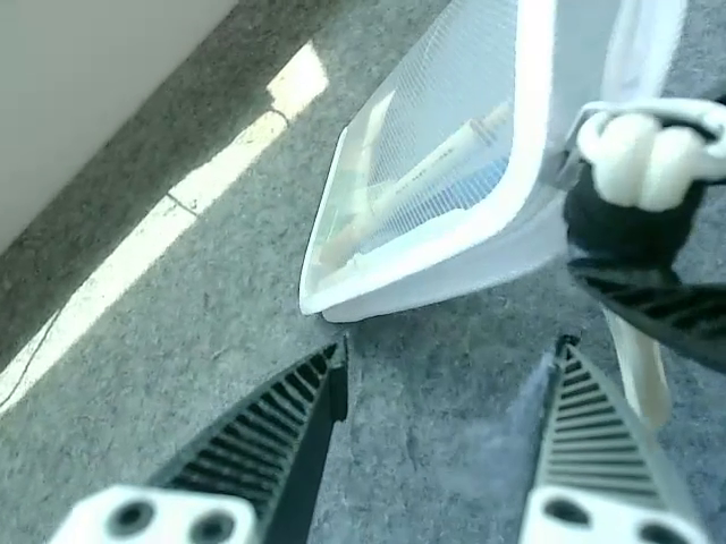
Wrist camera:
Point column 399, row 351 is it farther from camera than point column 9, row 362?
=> no
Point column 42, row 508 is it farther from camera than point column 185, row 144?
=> no
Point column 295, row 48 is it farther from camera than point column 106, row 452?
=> yes
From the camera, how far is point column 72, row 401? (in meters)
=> about 0.340 meters
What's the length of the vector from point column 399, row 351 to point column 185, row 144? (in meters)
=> about 0.245 meters
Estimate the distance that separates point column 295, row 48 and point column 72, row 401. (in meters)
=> about 0.299 meters
